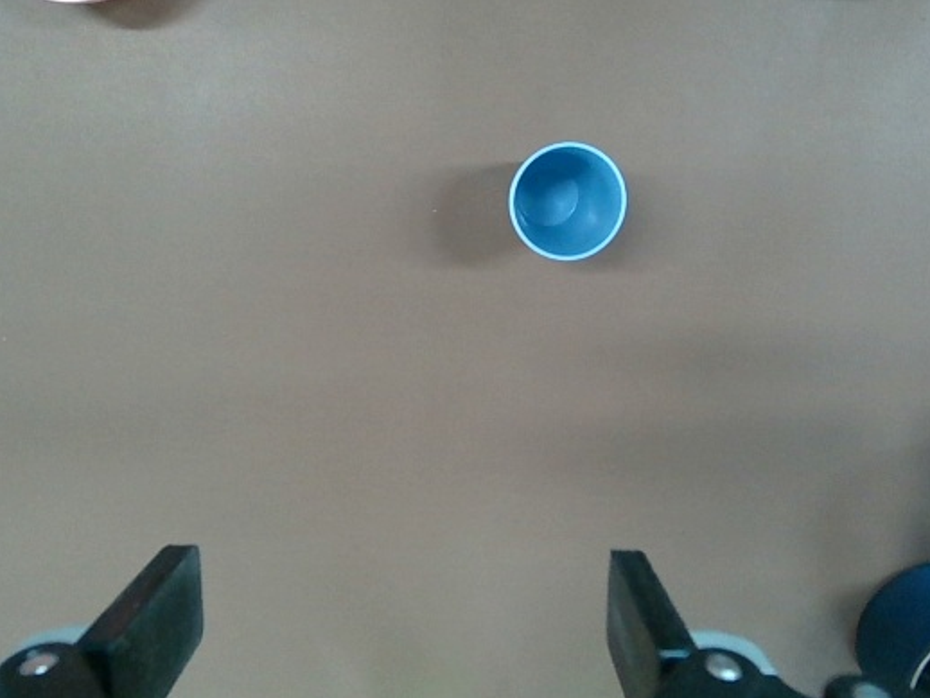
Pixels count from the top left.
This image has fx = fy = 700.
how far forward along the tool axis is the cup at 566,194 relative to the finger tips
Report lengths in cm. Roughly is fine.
41
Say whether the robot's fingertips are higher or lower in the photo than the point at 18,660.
higher
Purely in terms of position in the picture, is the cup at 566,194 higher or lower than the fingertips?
higher
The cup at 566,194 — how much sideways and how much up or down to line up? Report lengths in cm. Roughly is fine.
10 to the right, 11 up
